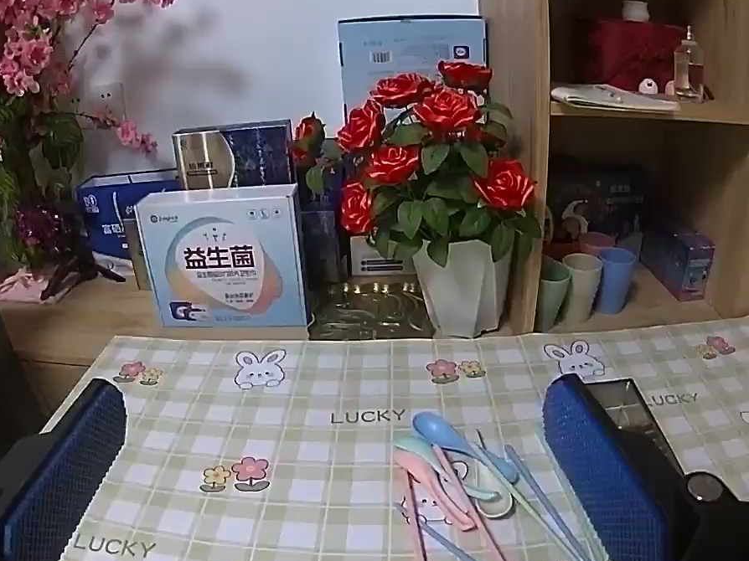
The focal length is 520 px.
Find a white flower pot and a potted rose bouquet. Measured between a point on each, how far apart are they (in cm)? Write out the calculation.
White flower pot: at (466, 293), depth ≈ 74.8 cm
Potted rose bouquet: at (433, 191), depth ≈ 63.5 cm
Difference in the image plane ≈ 16.0 cm
Depth difference = 74.8 - 63.5 = 11.3 cm
Total distance = sqrt(difference in the image plane^2 + depth difference^2) = sqrt(16.0^2 + 11.3^2) = 19.6 cm
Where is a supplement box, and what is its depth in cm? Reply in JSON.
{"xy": [224, 251], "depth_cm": 83.7}
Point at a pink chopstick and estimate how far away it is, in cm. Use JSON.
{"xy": [419, 549], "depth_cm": 41.6}
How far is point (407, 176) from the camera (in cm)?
61.6
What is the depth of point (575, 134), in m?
0.967
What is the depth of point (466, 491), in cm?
47.6
